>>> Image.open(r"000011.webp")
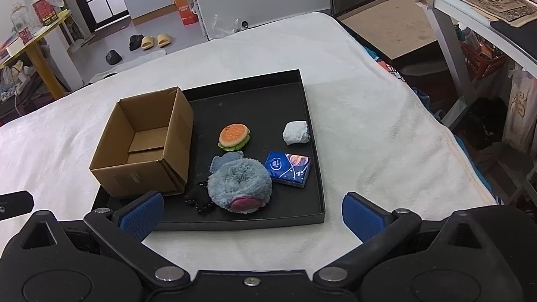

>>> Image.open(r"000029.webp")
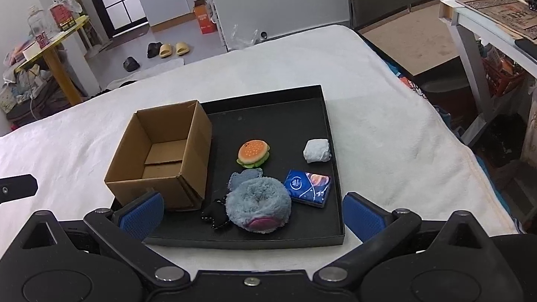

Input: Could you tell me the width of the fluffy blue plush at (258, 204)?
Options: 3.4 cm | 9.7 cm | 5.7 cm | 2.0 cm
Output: 9.7 cm
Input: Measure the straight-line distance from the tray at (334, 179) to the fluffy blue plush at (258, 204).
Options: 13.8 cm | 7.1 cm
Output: 13.8 cm
